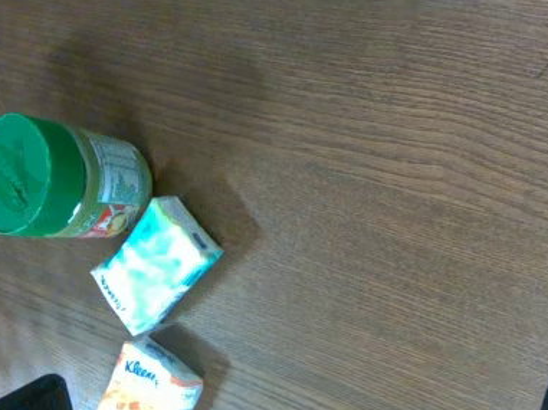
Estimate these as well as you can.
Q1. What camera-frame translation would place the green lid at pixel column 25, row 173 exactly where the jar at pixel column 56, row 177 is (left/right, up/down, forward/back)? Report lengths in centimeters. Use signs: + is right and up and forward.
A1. 1.9, -0.3, -0.4

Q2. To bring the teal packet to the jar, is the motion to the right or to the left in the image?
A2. left

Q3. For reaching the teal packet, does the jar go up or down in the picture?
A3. down

